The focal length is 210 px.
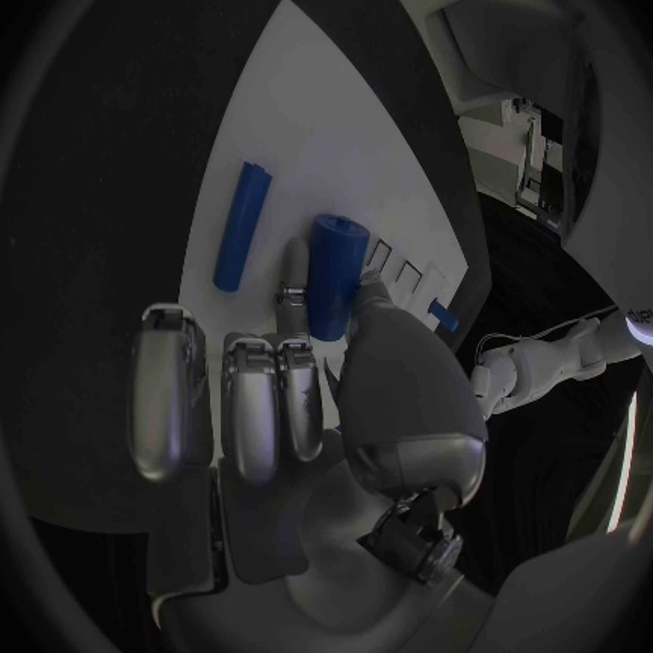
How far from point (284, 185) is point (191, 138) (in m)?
0.055

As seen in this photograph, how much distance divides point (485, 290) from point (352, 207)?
1.810 ft

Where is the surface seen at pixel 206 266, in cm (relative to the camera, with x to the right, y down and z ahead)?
(-6.8, -2.7, 10.2)

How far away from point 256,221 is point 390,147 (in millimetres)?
111

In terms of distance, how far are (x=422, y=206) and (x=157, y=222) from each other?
0.688 ft

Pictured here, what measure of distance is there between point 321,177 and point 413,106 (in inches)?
3.76

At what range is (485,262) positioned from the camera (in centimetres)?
36.3

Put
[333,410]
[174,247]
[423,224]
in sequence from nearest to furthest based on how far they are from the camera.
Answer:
[174,247]
[423,224]
[333,410]

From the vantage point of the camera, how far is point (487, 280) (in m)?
0.434

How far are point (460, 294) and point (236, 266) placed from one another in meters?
0.387

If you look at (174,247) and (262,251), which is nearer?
(174,247)

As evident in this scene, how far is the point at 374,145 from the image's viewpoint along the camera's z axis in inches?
4.64

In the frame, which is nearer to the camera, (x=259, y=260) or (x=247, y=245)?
(x=247, y=245)

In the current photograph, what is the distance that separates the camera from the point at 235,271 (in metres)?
0.093

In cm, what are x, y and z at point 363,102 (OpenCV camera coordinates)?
(2.5, -11.4, 9.8)

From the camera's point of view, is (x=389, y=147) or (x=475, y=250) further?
(x=475, y=250)

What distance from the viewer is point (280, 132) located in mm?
87

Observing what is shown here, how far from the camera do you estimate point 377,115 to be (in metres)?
0.107

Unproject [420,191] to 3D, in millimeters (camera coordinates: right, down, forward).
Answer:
(89, -99, 162)

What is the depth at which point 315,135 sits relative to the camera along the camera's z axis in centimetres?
9.7

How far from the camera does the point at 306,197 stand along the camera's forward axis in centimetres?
11.4

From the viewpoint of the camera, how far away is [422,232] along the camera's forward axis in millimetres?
189

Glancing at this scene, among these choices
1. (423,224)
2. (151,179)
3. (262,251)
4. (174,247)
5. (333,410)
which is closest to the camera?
(151,179)
